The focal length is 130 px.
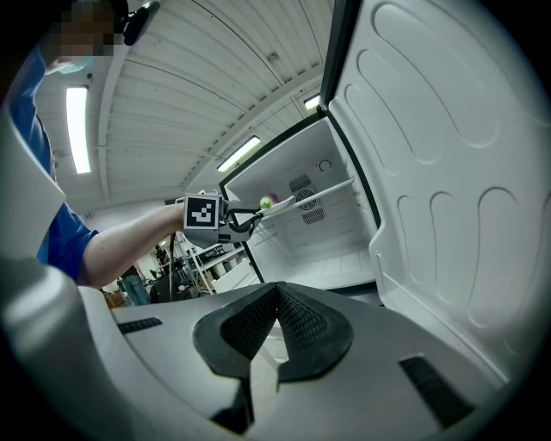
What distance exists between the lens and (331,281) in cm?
34.7

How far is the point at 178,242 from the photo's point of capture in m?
2.578

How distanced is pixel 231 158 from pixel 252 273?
2.230 m

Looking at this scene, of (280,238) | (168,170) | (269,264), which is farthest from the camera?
(168,170)

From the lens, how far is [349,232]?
46.7 centimetres

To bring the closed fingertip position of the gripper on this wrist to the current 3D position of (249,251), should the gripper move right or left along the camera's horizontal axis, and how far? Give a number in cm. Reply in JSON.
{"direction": "left", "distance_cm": 9.3}

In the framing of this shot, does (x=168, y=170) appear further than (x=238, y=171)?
Yes

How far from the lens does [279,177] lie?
526 mm

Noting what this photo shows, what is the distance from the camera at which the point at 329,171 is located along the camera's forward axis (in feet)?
1.481

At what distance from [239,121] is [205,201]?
2427 millimetres

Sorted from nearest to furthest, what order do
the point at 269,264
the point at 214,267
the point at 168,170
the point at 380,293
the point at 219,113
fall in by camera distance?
the point at 380,293 < the point at 269,264 < the point at 219,113 < the point at 168,170 < the point at 214,267

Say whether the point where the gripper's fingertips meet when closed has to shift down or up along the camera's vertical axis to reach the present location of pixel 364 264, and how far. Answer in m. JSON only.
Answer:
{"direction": "down", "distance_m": 0.085}

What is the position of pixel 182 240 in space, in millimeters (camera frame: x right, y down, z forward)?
(-2197, 493, 2568)

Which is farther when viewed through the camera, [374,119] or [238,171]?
[238,171]

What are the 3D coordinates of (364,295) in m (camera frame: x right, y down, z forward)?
(0.238, 0.210, 0.291)

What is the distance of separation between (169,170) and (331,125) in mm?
3231

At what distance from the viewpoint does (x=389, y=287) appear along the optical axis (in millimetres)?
166

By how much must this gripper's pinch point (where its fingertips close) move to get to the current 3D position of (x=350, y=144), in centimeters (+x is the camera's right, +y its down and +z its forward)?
(12.6, -17.7, 7.4)

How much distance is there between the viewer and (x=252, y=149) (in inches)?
117.34

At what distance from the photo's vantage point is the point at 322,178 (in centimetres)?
46.9

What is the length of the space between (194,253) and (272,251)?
274.6 centimetres

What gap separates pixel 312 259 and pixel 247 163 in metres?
0.452

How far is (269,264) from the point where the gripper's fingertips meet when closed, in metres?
0.386

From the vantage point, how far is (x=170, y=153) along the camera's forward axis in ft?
5.884

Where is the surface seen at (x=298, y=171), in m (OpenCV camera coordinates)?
(0.079, -0.190, 0.499)

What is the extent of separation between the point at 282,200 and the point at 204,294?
329.2 centimetres

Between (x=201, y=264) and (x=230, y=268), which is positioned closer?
(x=201, y=264)
